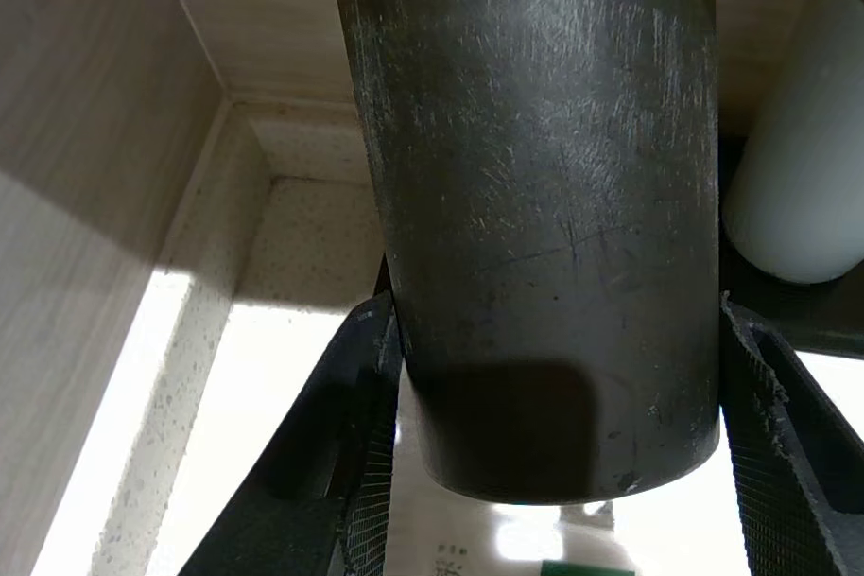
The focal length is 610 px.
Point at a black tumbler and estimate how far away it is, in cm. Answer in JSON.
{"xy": [539, 102], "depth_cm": 8.7}
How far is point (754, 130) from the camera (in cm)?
22.5
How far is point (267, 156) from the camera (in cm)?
32.1
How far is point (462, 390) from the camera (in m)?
0.106
